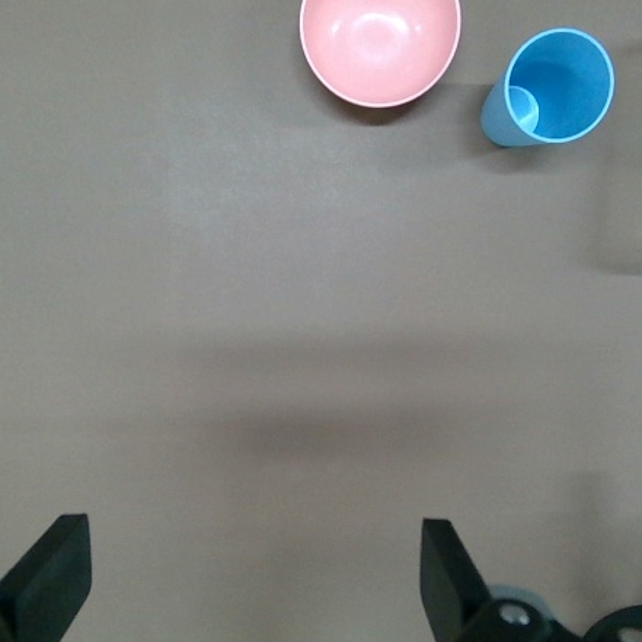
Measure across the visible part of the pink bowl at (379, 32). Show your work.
True size ≈ 13.1 cm
Edges: (302, 40), (457, 40)
Size in the image = 457 - 302 = 155 px
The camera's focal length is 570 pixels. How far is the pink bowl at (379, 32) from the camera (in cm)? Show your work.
Distance = focal length * true size / size in the image = 570 * 13.1 / 155 = 48.2 cm
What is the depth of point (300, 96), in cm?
52.8
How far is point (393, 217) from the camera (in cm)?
54.4
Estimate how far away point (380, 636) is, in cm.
61.3
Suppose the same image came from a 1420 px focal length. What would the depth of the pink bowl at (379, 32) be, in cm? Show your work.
Distance = focal length * true size / size in the image = 1420 * 13.1 / 155 = 120.0 cm
